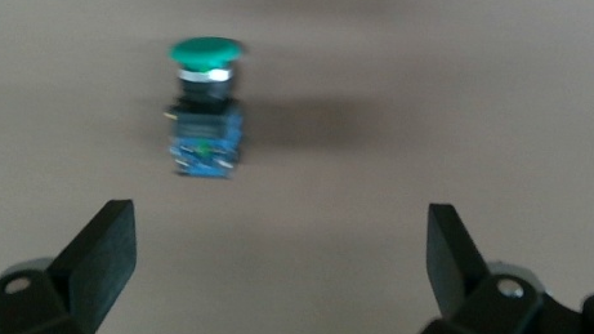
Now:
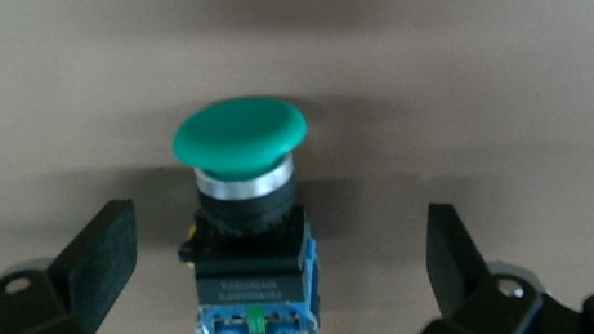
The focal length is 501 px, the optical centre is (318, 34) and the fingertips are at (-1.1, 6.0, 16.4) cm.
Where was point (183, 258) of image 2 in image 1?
[165, 112]
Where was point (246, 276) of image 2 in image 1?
[200, 124]
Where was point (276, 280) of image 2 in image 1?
[217, 127]
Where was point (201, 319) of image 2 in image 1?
[173, 145]
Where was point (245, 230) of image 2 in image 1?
[203, 99]
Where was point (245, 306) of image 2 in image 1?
[198, 140]
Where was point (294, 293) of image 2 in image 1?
[225, 135]
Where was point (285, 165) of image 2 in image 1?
[230, 70]
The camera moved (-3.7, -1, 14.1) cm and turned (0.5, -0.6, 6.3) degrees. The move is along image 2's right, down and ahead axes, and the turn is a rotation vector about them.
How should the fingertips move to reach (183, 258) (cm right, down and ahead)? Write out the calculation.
In image 1: (165, 112)
Lens distortion: small
Without the rotation = (165, 112) rotated by (-0.5, 0.6, -6.3) degrees = (180, 132)
Parallax in y = 132 - 258 = -126 px
Pixels from centre = 132 - 34 = 98 px
Depth = (focal length · move down - pixels from centre · move ahead) / parallax = (501 · (-1) - 98 · 14.1) / (-126) = (-501 - 1381.8) / (-126) = -1882.8 / (-126) = 14.9 cm
Right of the camera = (x - centre x) · depth / focal length = (183 - 318) · 14.9 / 501 = -4.0 cm
Down from the camera = (y - centre y) · depth / focal length = (258 - 34) · 14.9 / 501 = 6.7 cm
Offset = (right, down, depth) - fingertips = (-4.0, 6.7, 14.9) - (-1.1, 6.0, 16.4) = (-2.9, 0.7, -1.5) cm
If I closed now, would that point be between the fingertips? maybe
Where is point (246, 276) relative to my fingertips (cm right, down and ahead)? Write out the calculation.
In image 1: (200, 124)
Lens distortion: small
Without the rotation = (200, 124) rotated by (-0.5, 0.6, -6.3) degrees = (216, 140)
Parallax in y = 140 - 276 = -136 px
Pixels from centre = 140 - 34 = 106 px
Depth = (focal length · move down - pixels from centre · move ahead) / parallax = (501 · (-1) - 106 · 14.1) / (-136) = (-501 - 1494.6) / (-136) = -1995.6 / (-136) = 14.7 cm
Right of the camera = (x - centre x) · depth / focal length = (246 - 318) · 14.7 / 501 = -2.1 cm
Down from the camera = (y - centre y) · depth / focal length = (276 - 34) · 14.7 / 501 = 7.1 cm
Offset = (right, down, depth) - fingertips = (-2.1, 7.1, 14.7) - (-1.1, 6.0, 16.4) = (-1.0, 1.1, -1.7) cm
If I closed now, would that point be between the fingertips? yes
